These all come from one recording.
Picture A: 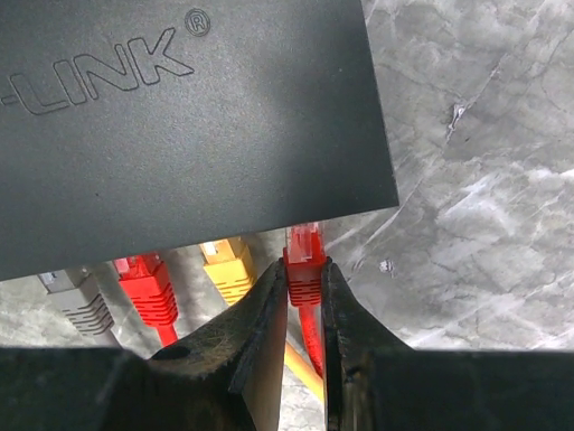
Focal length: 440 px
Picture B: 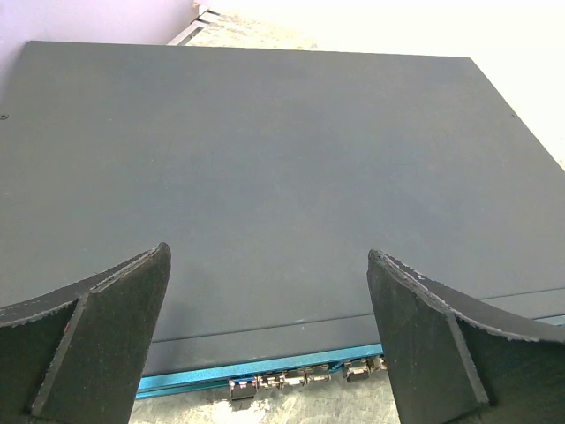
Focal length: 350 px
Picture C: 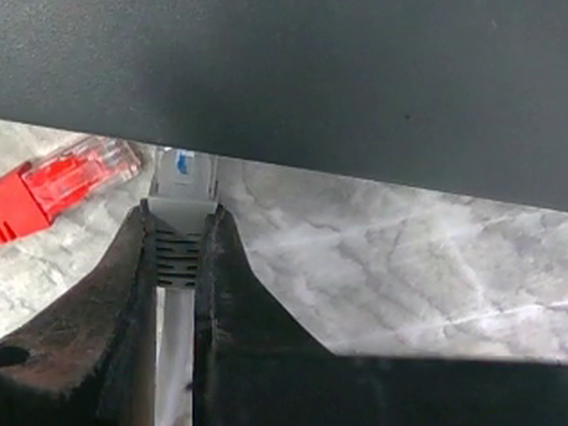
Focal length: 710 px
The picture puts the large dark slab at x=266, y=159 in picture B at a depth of 25.8 centimetres.
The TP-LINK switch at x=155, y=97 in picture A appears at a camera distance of 10.6 centimetres.
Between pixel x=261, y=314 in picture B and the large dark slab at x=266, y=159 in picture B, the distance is 11.7 centimetres.
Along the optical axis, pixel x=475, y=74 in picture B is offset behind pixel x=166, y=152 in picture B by 11.8 centimetres.
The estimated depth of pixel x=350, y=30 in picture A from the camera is 9.2 centimetres.
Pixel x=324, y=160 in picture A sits 10.8 centimetres from the camera.
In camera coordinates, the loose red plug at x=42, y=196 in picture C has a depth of 14.3 centimetres.
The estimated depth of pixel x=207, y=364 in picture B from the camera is 17.2 centimetres.
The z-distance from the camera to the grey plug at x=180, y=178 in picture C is 13.9 centimetres.
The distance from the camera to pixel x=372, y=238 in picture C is 15.7 centimetres.
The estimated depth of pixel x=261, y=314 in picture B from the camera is 19.1 centimetres.
